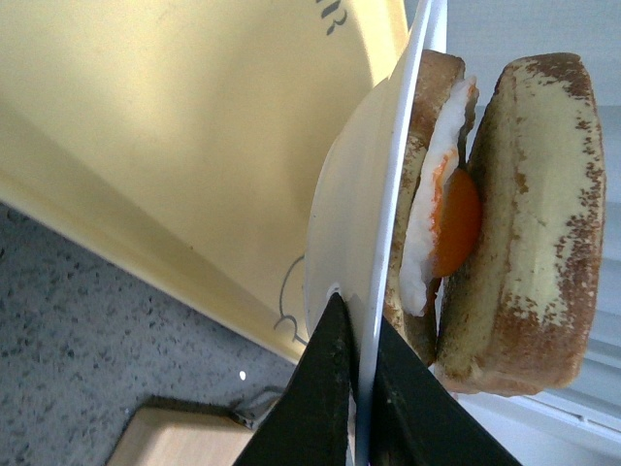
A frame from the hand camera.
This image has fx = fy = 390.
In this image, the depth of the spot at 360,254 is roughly 0.082 metres.
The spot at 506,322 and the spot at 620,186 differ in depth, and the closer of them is the spot at 506,322.
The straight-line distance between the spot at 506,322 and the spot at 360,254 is 0.042 metres.
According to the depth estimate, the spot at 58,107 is 0.095 metres from the camera.
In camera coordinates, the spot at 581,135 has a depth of 0.096 metres.
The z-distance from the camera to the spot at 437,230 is 0.111 metres.
